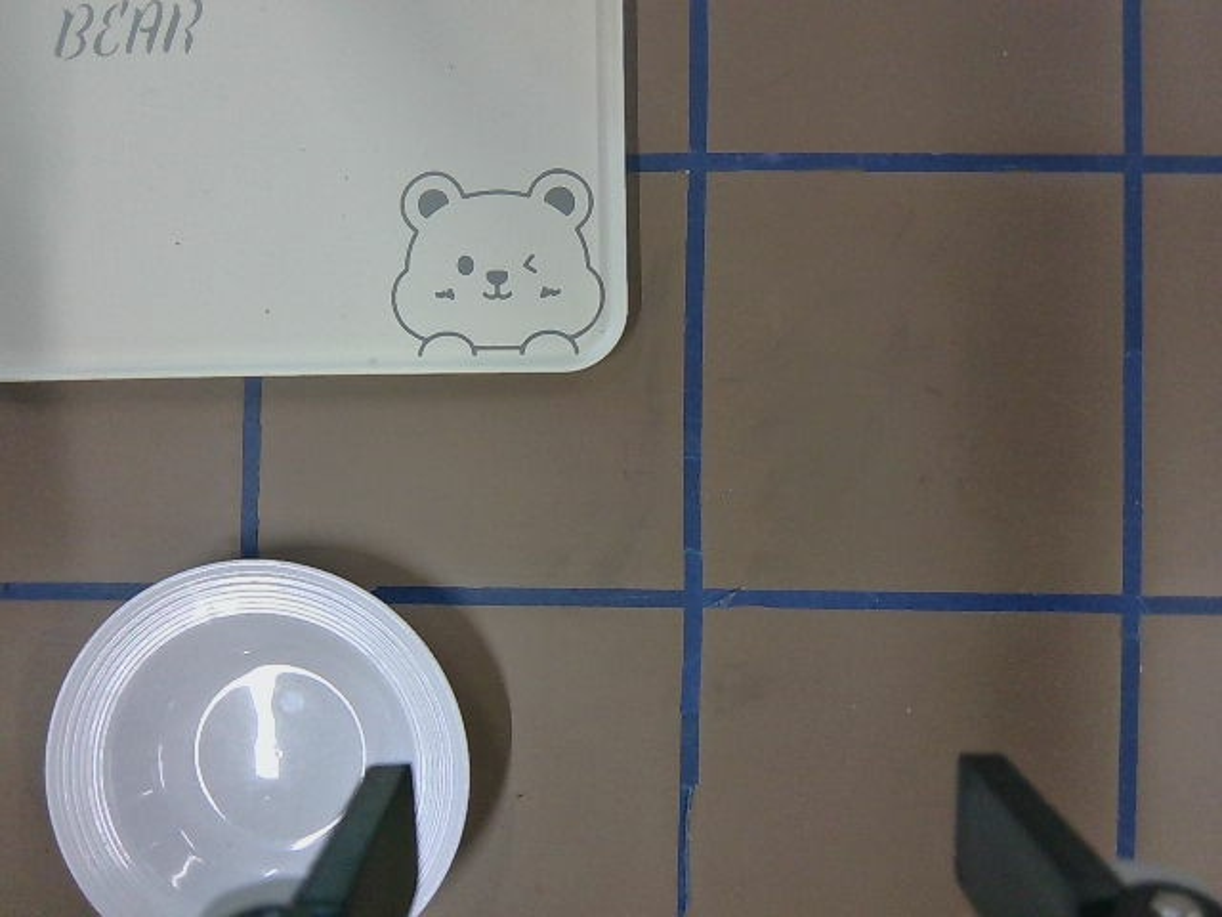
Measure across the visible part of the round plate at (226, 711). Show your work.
Real span: about 22.0 cm
Opposite edges: (48, 740), (464, 737)
Span in pixels = sqrt((464 - 48)^2 + (740 - 737)^2) = 416 px
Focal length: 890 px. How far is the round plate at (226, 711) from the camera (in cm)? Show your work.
Depth = focal length * real span / span in pixels = 890 * 22.0 / 416 = 47.1 cm
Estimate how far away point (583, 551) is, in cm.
49.1
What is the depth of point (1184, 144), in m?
0.481
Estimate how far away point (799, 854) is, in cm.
48.9
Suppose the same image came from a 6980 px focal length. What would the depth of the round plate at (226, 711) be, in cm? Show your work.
Depth = focal length * real span / span in pixels = 6980 * 22.0 / 416 = 369.1 cm
